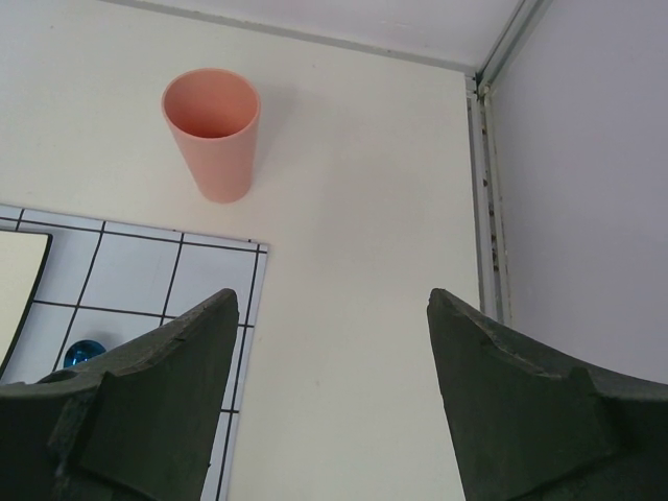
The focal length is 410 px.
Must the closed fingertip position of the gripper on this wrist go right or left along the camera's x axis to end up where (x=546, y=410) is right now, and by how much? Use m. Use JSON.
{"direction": "right", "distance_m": 0.037}

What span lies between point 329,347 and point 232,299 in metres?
0.297

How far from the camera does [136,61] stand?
1.779ft

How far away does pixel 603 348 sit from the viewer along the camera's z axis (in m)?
0.381

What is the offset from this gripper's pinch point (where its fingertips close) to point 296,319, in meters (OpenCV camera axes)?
(-0.041, 0.056, 0.280)

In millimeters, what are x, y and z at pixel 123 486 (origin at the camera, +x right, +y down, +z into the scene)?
(-38, 42, 72)

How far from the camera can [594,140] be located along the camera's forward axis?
43.0 cm

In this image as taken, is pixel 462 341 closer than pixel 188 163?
Yes

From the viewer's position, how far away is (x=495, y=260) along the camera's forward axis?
54.0 centimetres

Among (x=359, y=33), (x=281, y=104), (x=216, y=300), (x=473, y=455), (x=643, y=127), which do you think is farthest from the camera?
(x=359, y=33)

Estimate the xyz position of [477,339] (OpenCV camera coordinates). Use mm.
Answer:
(34, 22, 98)

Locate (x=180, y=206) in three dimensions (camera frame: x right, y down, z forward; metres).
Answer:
(-0.179, -0.050, 0.462)

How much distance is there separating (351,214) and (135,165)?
0.261m

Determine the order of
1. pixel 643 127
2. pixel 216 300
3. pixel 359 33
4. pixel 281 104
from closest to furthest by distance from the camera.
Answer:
1. pixel 216 300
2. pixel 643 127
3. pixel 281 104
4. pixel 359 33

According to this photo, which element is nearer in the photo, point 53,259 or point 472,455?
point 472,455

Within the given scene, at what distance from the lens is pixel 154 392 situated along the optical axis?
0.261 feet

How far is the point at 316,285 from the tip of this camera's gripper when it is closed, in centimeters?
30.2

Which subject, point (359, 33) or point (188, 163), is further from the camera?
point (359, 33)

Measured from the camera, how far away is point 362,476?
37.7cm

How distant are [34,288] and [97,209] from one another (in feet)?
0.338

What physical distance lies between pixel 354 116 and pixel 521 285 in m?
0.317

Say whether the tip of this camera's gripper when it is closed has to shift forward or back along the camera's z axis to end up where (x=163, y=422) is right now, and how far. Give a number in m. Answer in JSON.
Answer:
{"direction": "back", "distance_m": 0.066}

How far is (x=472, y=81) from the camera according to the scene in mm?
665

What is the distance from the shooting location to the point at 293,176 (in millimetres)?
504

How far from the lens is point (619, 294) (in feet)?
1.221

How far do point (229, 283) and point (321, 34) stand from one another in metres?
0.440

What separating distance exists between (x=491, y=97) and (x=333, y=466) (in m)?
0.596
